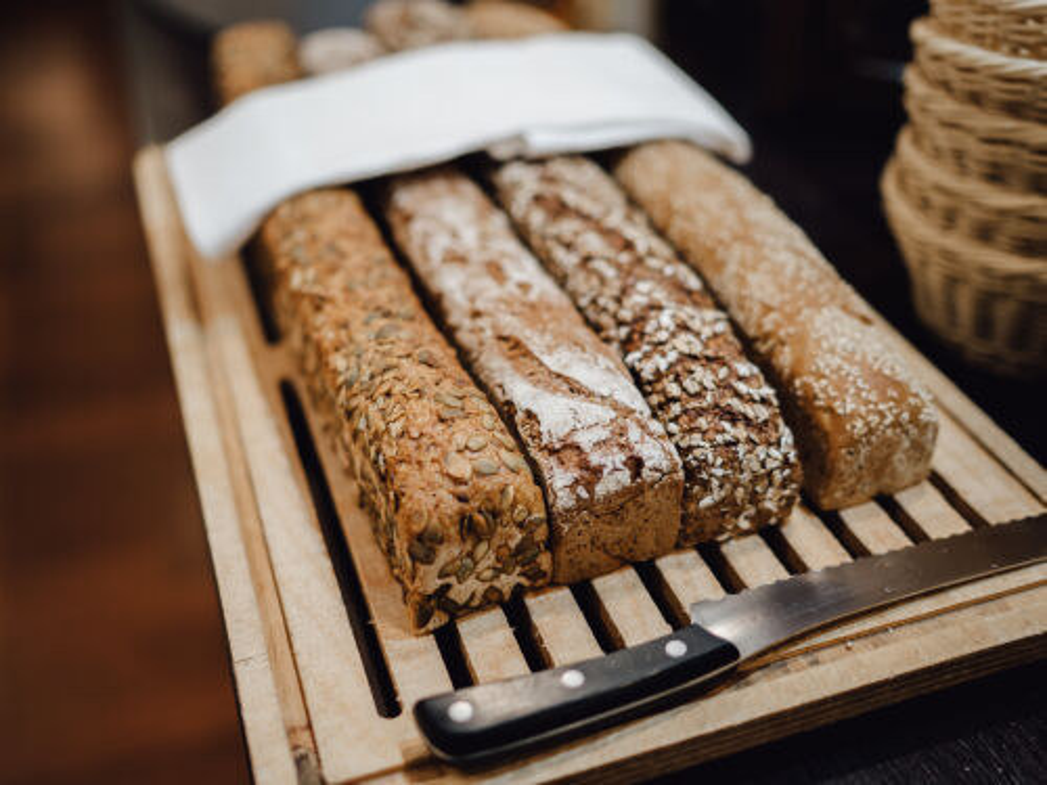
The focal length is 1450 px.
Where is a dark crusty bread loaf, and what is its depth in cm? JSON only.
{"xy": [398, 402], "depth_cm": 67.7}
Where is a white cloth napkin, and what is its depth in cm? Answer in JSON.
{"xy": [432, 122], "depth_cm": 85.3}
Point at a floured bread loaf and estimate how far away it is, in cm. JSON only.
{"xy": [545, 377], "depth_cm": 68.8}
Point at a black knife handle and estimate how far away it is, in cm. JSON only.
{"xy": [566, 698], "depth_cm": 59.8}
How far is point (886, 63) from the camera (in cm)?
102.9
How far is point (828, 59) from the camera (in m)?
1.049
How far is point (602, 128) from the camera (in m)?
0.871
